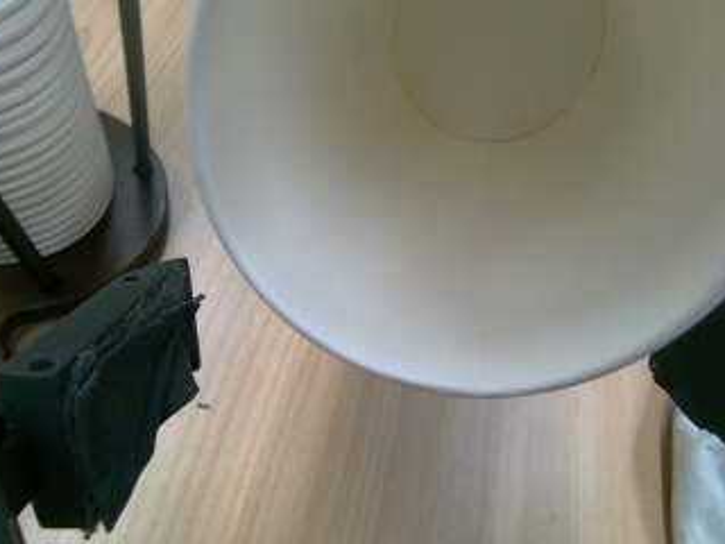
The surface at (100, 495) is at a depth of 66 millimetres.
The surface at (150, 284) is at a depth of 79 millimetres.
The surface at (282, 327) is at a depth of 214 millimetres.
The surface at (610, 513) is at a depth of 207 millimetres.
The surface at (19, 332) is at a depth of 184 millimetres.
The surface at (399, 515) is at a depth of 186 millimetres.
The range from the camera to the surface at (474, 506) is 195 millimetres.
